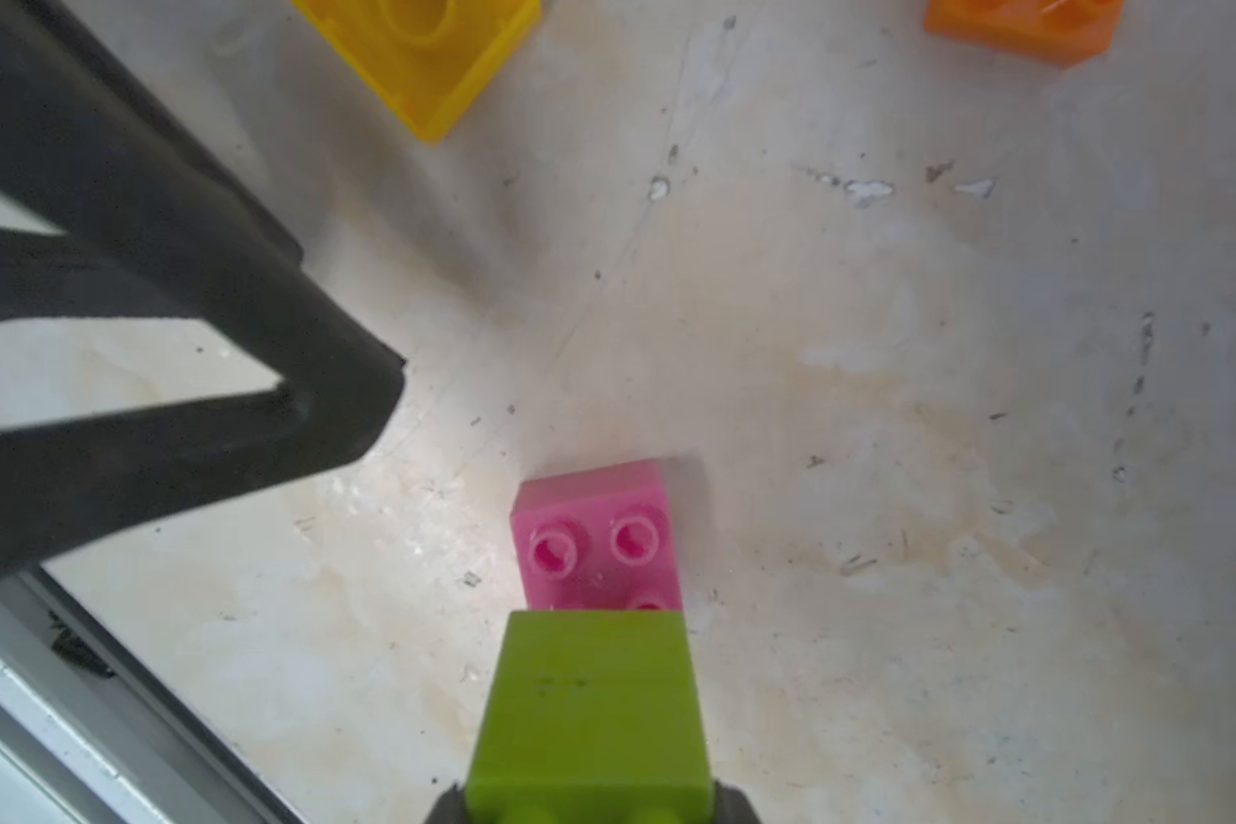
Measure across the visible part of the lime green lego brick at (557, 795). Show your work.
Real size ≈ 3.1 cm
Opposite edges: (466, 795), (712, 795)
Size in pixels = 712 − 466 = 246 px
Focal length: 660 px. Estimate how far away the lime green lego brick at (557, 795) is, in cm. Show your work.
Distance = focal length × real size / size in pixels = 660 × 3.1 / 246 = 8.3 cm
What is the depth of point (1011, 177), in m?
0.136
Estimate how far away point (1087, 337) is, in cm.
14.3
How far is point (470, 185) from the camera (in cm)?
13.6
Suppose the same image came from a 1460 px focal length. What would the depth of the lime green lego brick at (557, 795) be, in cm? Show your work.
Distance = focal length × real size / size in pixels = 1460 × 3.1 / 246 = 18.4 cm
